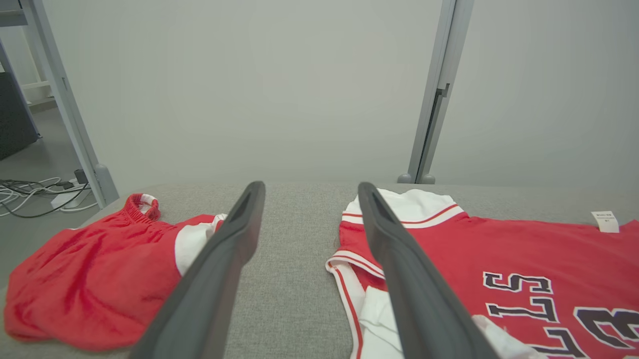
Give the depth of the surface at (586,312) relative to the camera.
[A] 454 millimeters
[B] 208 millimeters
B
Estimate the distance between the camera and the surface at (579,235).
[A] 1053 millimeters
[B] 303 millimeters
[C] 695 millimeters
[D] 459 millimeters
B
The surface at (536,27): less than 400 millimeters from camera?
[A] Yes
[B] No
B
Find the distance between the surface at (55,330) and the camera.
[A] 318 millimeters
[B] 177 millimeters
[C] 573 millimeters
[D] 1032 millimeters
B
Let me know the depth of the surface at (515,284).
[A] 132 millimeters
[B] 237 millimeters
B
How much distance lies between the surface at (536,27) and the surface at (586,312), point to point?
[A] 344 millimeters
[B] 1206 millimeters
[C] 2258 millimeters
[D] 644 millimeters
D
Could you tell me how far apart the surface at (76,109) and the surface at (497,229) really are?
[A] 1598 millimeters
[B] 1061 millimeters
B
